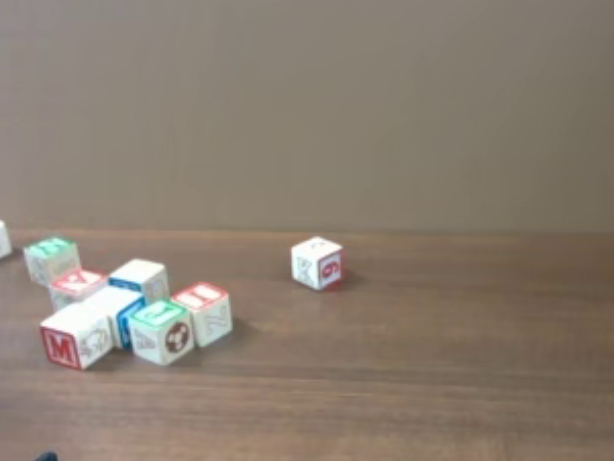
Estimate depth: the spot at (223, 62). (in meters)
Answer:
0.596m.
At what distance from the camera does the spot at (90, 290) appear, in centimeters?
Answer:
49.0cm.
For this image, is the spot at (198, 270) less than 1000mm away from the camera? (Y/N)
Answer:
Y.
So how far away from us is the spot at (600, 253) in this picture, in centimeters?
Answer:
56.6cm.
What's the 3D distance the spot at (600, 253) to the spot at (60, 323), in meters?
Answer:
0.439m.
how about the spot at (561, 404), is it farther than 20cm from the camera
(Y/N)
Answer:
Y.
